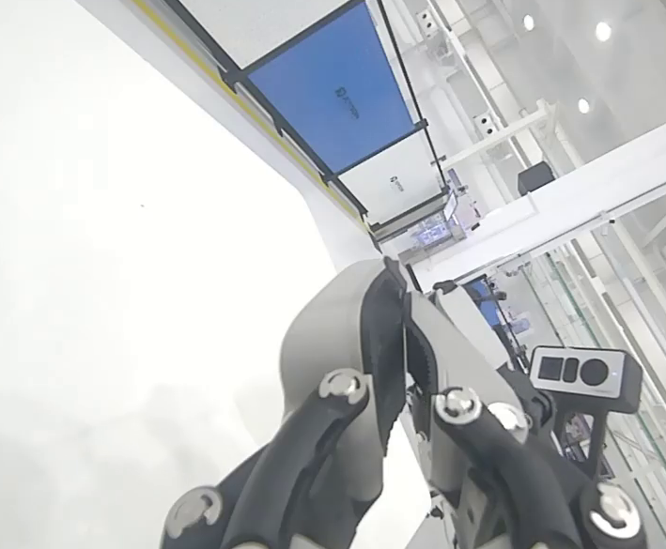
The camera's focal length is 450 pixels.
* **farther item, point (580, 309) vs point (596, 99):** point (580, 309)
* **sensor-to-point (450, 263) distance (feet):** 13.1
* **lens-to-point (85, 278) distance (feet):** 0.9
* **point (294, 260) distance to camera (feet):** 2.0
